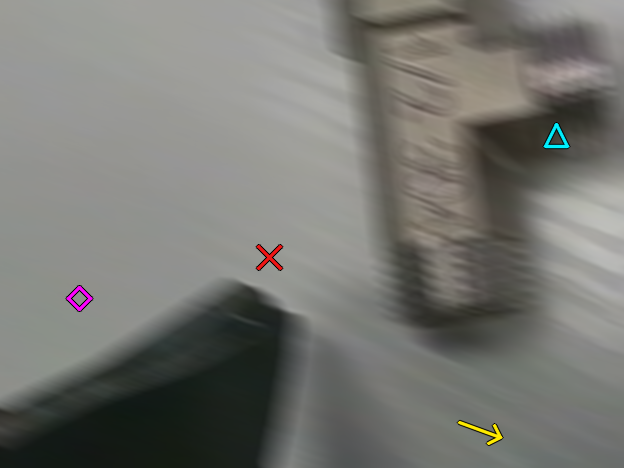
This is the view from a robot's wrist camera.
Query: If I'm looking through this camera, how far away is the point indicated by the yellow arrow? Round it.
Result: Approx. 6 in.
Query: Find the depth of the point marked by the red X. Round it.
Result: Approx. 7 in.
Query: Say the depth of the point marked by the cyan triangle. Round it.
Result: Approx. 6 in.
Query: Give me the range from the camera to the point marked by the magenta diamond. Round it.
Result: Approx. 7 in.
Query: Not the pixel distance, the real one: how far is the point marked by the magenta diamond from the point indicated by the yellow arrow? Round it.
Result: Approx. 3 in.
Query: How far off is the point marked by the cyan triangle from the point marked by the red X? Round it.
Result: Approx. 2 in.
